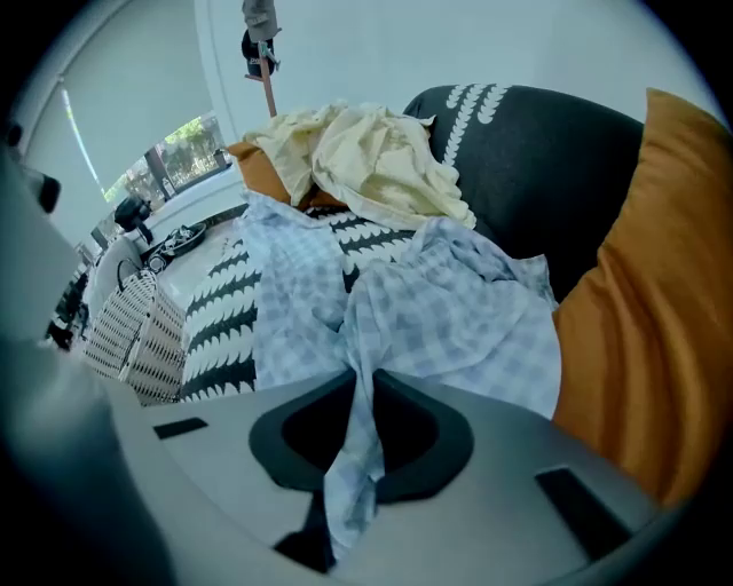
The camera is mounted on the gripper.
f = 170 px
(1) 10 centimetres: is the spot at pixel [483, 147] farther than that from the camera?
Solution: yes
(2) Compute the depth of the spot at pixel [217, 278] in camera coordinates. Round it. Use a full sentence.
Solution: The camera sees the spot at pixel [217, 278] at a depth of 23 centimetres.
(3) Checking: how far is the spot at pixel [221, 264] from my camera right now? Round it. Use a full sentence.
Solution: The estimated depth of the spot at pixel [221, 264] from the camera is 25 centimetres.
(4) Tell me how far into the scene the spot at pixel [423, 252] sits, measured from the camera. Round it. Use a full sentence.
Solution: The z-distance from the camera to the spot at pixel [423, 252] is 18 centimetres.
(5) How far is the spot at pixel [339, 193] from me, looking through this camera? Round it. Use a full sentence.
Solution: Looking through the camera, the spot at pixel [339, 193] is about 26 centimetres away.
(6) does the camera sit more than 60 centimetres from the spot at pixel [501, 173]
Solution: no
